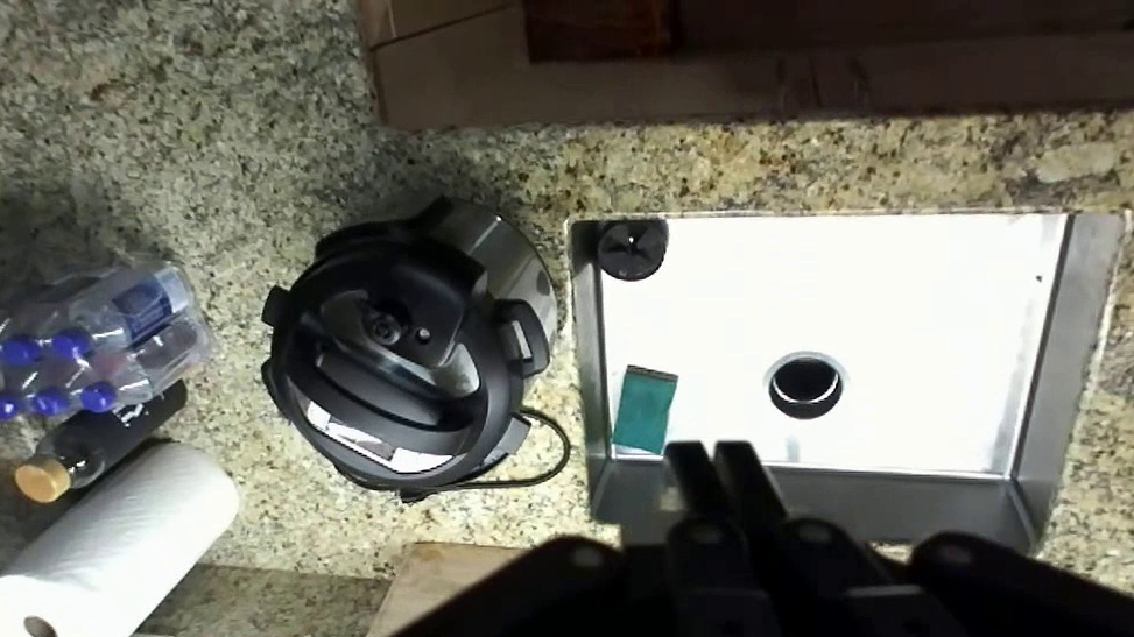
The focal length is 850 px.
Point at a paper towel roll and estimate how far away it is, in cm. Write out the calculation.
Location: (114, 559)
Endpoints: (66, 510), (155, 607)
Span in the image = √((155 − 66)² + (607 − 510)²) = 132 px
Actual span ≈ 15.6 cm
Distance = focal length × actual span ÷ span in the image = 850 × 15.6 ÷ 132 = 100.5 cm
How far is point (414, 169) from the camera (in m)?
0.898
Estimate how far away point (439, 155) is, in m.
0.884
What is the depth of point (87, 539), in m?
0.969
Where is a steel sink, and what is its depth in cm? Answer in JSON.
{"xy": [1076, 291], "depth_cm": 88.2}
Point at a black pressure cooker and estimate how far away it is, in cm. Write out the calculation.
Location: (405, 349)
Endpoints: (270, 349), (550, 347)
Span in the image = √((550 − 270)² + (349 − 347)²) = 280 px
Actual span ≈ 24.9 cm
Distance = focal length × actual span ÷ span in the image = 850 × 24.9 ÷ 280 = 75.6 cm
